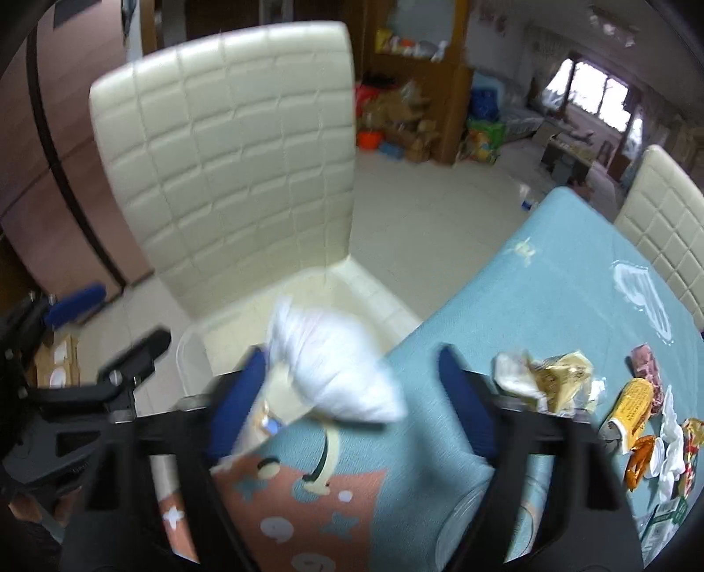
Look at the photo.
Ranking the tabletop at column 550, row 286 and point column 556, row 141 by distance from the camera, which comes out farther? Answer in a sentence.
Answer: Of the tabletop at column 550, row 286 and point column 556, row 141, the one farther from the camera is point column 556, row 141.
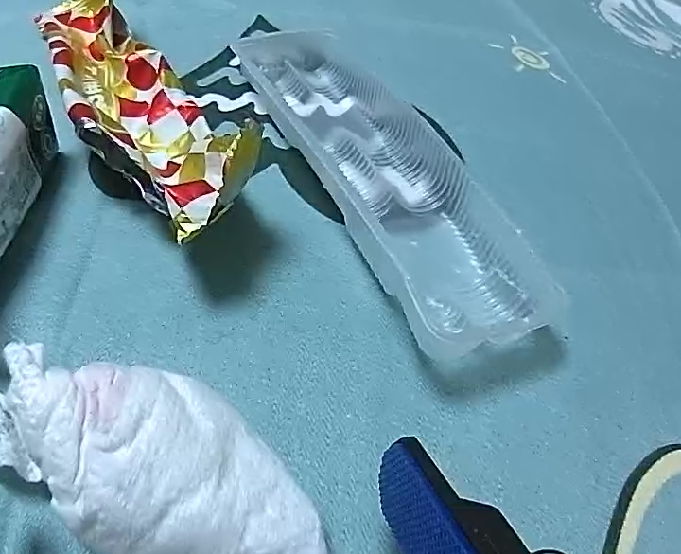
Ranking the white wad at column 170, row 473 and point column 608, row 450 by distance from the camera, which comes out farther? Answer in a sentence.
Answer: Of the white wad at column 170, row 473 and point column 608, row 450, the one farther from the camera is point column 608, row 450.
